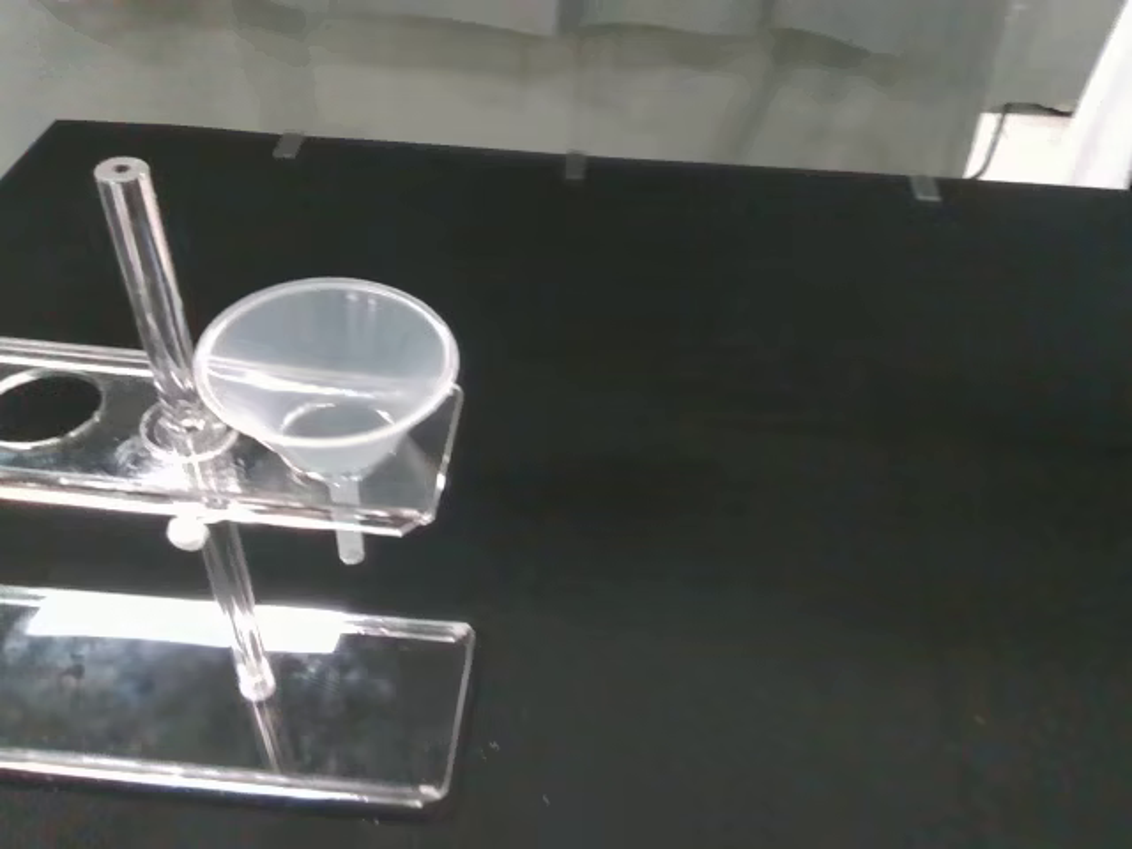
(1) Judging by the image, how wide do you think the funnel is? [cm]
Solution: 7.6
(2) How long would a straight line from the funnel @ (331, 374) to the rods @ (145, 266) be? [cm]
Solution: 7.6
